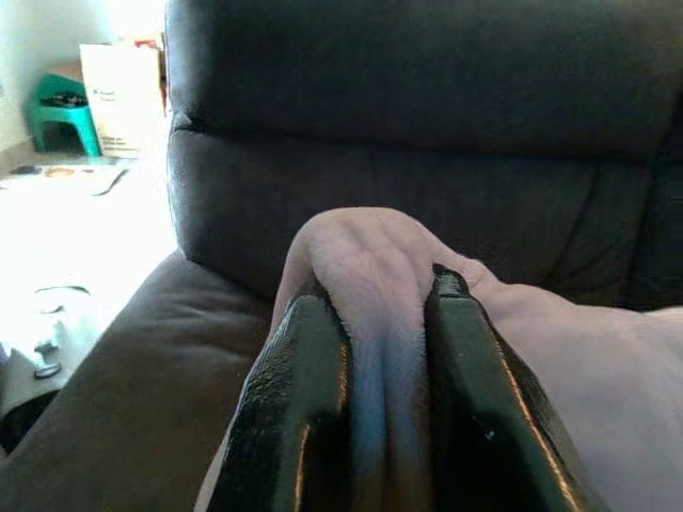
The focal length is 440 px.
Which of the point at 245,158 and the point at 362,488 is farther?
the point at 245,158

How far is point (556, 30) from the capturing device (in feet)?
1.640

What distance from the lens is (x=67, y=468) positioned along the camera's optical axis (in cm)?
32.8

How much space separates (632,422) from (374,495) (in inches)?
2.45

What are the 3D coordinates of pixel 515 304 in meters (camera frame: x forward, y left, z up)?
(0.117, -0.046, -0.014)

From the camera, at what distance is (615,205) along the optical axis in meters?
0.587

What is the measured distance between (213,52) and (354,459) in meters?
0.535

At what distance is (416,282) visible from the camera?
7.9 cm

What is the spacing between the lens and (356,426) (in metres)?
0.063

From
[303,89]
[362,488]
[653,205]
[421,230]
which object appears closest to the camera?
[362,488]

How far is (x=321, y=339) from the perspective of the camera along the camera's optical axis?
0.064m

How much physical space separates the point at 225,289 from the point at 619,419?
1.668 ft

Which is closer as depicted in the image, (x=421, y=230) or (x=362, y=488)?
(x=362, y=488)

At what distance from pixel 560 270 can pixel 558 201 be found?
0.095 metres

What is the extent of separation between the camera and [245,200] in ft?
1.753

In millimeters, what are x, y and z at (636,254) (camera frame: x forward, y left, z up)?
(611, -416, -2)

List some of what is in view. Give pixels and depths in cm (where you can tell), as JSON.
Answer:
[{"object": "green stool", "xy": [59, 112]}, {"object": "pink fabric", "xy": [375, 267], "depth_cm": 7.7}]

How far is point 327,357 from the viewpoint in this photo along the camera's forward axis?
61 millimetres
